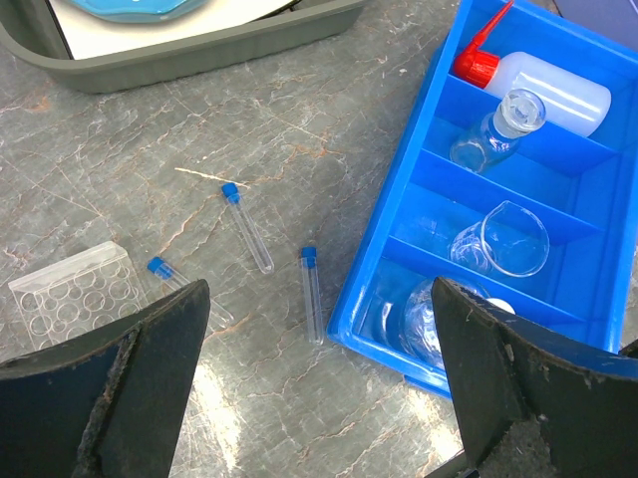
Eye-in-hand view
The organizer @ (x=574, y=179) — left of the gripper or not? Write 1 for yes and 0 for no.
0
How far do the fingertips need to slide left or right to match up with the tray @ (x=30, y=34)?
That's 25.8 centimeters left.
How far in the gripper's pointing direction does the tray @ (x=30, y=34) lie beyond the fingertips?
27.8 centimeters more.
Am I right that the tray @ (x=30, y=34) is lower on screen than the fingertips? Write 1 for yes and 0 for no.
0.
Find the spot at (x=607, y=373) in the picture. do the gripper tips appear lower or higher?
In the picture, the gripper tips appear higher than the spot at (x=607, y=373).
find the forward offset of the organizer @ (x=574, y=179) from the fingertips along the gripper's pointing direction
About 22.3 centimeters.
